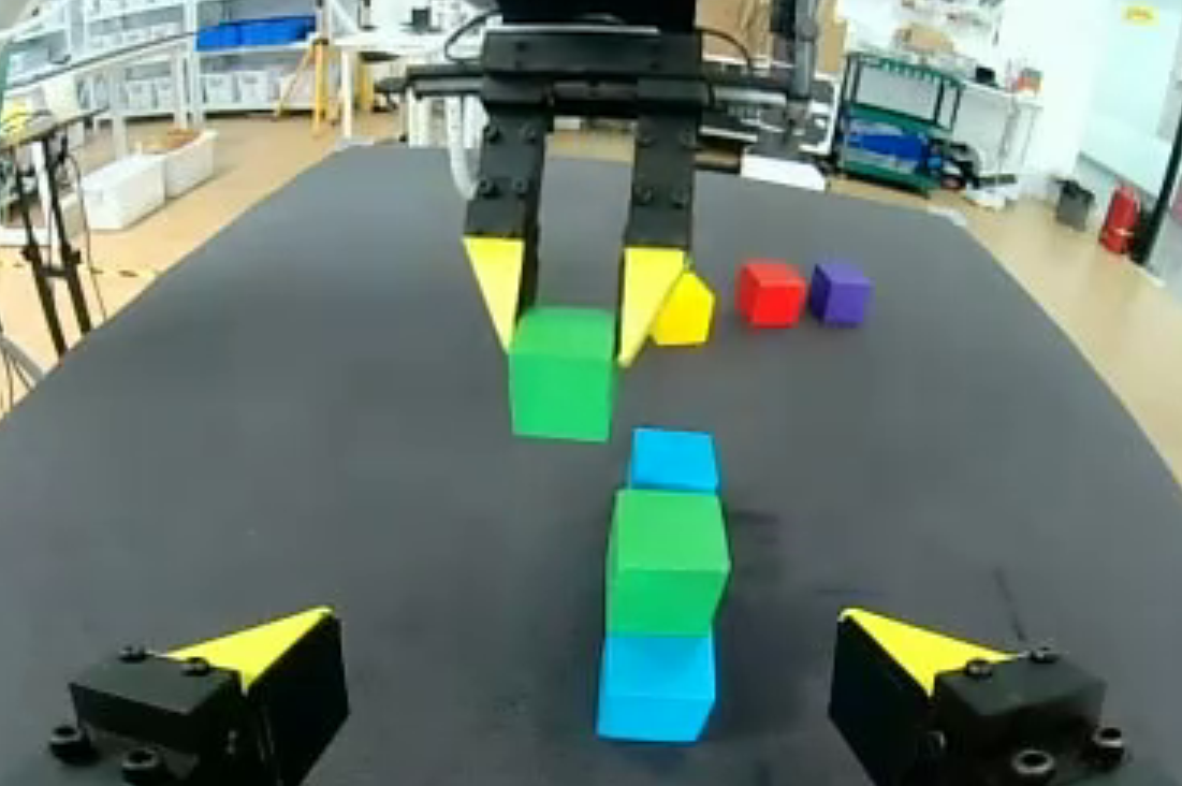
1. If a person carried the purple cube near <838, 291> to the blue cube near <652, 678>, would they be moving it farther from the camera or closer to the camera?
closer
2. From the viewpoint of the camera, is the blue cube near <652, 678> to the right or left of the purple cube near <838, 291>?
left
3. Judging by the image, which way, down or up, should the green cube near <668, 542> go to reach the purple cube near <838, 291>?
up
4. If the robot picked up the purple cube near <838, 291> and carried it over to the blue cube near <652, 678>, would it move up or down in the image?
down
5. Is the green cube near <668, 542> too wide for the robot's fingers, which open to 4.7 cm? (Y/N)
N
6. Which way does the green cube near <668, 542> need to move relative to the camera to reach the purple cube near <838, 291>, farther or closer?
farther
